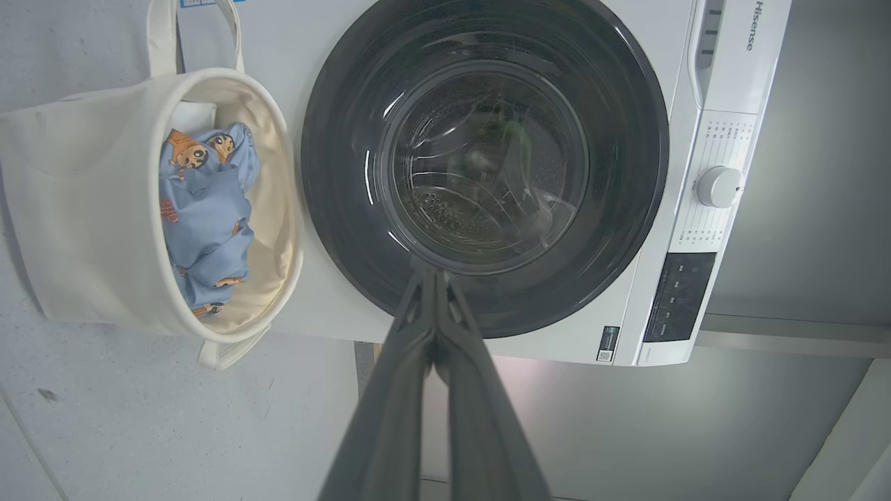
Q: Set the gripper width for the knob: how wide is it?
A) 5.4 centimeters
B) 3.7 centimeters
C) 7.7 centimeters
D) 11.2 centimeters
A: A
